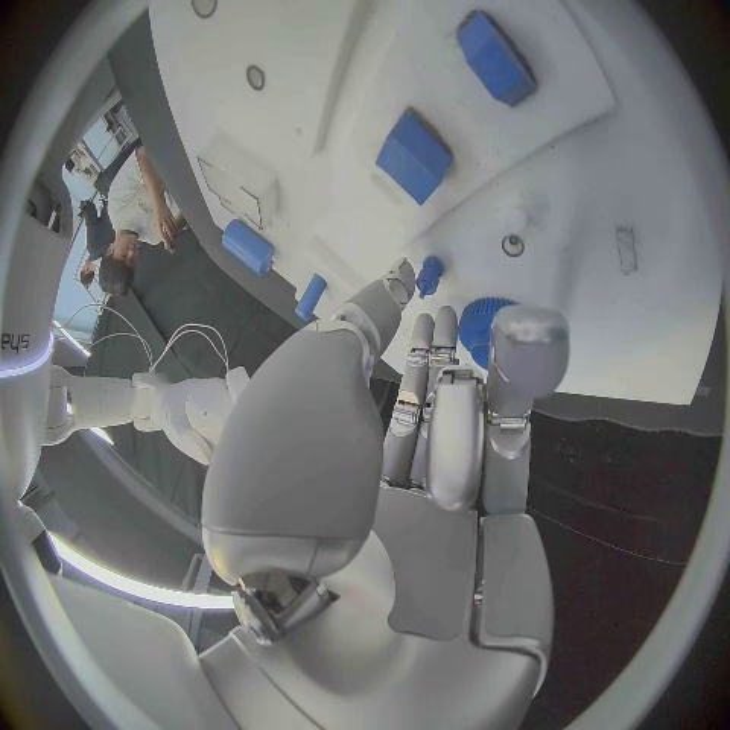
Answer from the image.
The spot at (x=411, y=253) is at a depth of 122mm.
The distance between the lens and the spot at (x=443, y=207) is 79mm.
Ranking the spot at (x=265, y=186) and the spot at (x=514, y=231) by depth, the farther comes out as the spot at (x=265, y=186).
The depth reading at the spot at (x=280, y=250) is 215mm.
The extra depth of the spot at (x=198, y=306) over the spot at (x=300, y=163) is 822mm.
